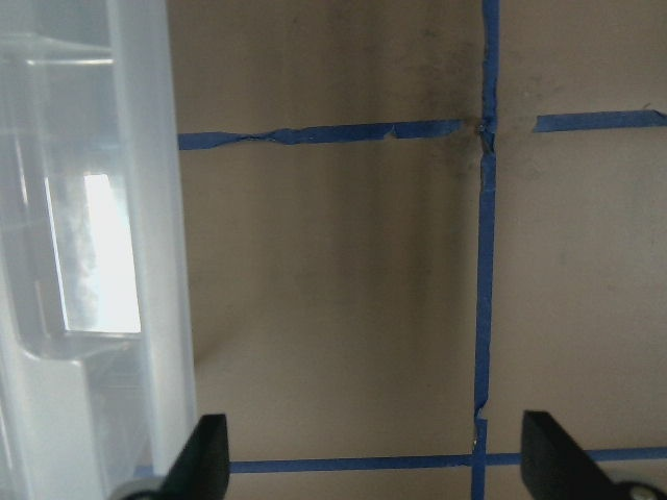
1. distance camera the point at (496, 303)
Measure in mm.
328 mm
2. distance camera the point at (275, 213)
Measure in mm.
316 mm
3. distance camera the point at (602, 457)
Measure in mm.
357 mm
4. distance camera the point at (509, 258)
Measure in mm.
320 mm
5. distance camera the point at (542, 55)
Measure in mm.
289 mm
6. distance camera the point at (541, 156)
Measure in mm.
303 mm
